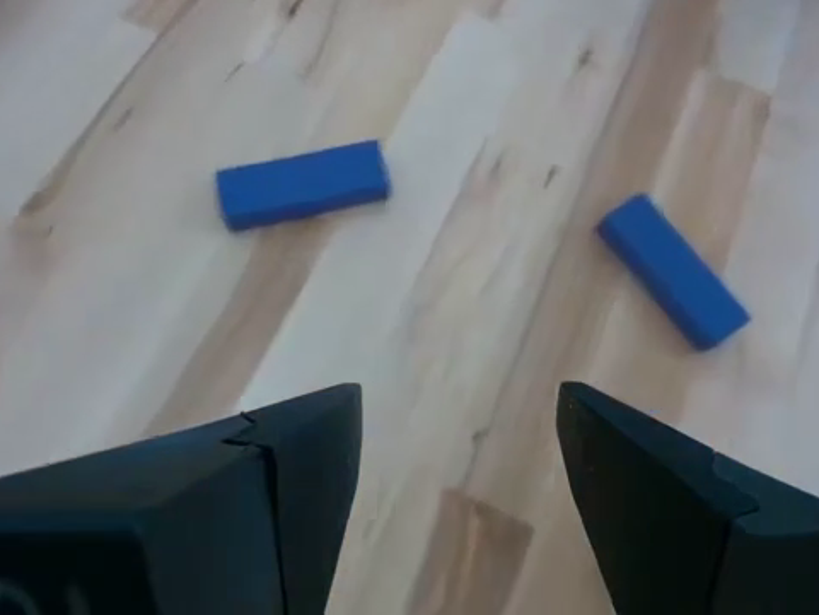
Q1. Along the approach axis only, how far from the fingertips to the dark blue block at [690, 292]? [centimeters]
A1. 13.8 cm in the pointing direction.

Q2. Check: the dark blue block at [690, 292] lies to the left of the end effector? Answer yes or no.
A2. No

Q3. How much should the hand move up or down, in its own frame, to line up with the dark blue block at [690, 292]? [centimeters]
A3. Move the gripper 2.0 cm down.

